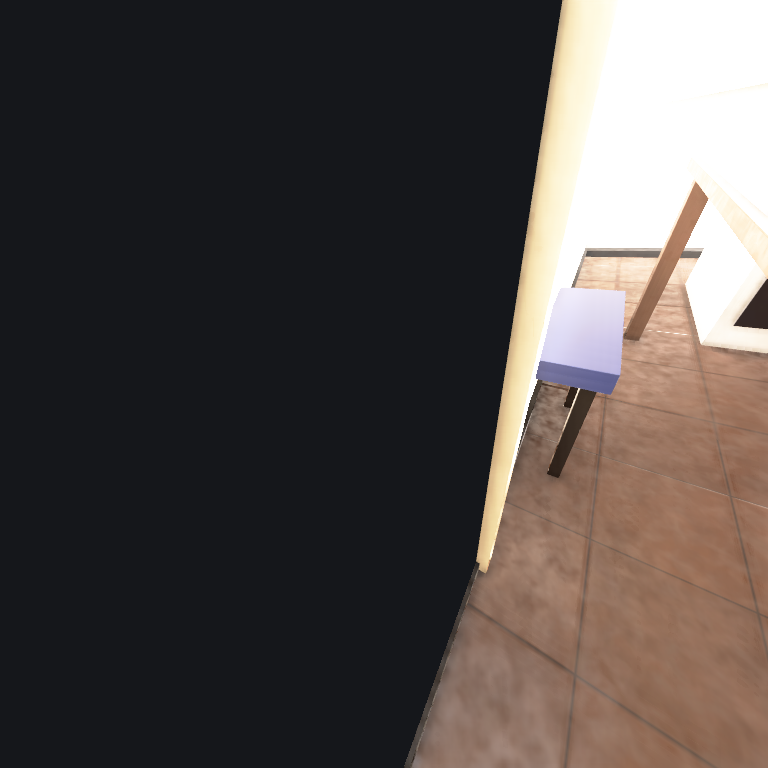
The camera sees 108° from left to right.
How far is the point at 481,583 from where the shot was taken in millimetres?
753

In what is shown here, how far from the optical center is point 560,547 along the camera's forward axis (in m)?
0.79

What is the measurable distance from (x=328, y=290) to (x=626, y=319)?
207.9 cm

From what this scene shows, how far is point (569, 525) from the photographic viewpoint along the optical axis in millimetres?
826

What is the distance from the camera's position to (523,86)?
145 mm

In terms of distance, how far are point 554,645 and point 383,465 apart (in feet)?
2.86

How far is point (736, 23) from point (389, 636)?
3033mm

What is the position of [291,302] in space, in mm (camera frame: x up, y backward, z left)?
(18, -61, 20)

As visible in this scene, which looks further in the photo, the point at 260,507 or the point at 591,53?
the point at 591,53

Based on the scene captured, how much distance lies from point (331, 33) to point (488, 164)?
0.351ft

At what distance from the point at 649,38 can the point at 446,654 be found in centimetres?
226.8

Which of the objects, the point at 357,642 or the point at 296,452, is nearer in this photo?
the point at 296,452

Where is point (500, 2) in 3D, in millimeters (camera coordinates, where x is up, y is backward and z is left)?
(143, -103, -44)

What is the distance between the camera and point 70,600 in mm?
41

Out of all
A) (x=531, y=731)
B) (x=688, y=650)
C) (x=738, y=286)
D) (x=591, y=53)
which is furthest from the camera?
(x=738, y=286)

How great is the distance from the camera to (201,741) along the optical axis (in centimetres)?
7.1

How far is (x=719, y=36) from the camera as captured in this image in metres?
1.49

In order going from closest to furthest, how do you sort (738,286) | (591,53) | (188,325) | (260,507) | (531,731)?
(188,325) < (260,507) < (591,53) < (531,731) < (738,286)

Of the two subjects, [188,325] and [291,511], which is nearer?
[188,325]

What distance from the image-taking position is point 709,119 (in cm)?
168.8

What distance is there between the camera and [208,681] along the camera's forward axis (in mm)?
68

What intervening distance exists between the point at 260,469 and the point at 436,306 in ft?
0.32

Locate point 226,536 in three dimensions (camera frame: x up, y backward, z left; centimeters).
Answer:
(-3.4, -6.2, 3.5)
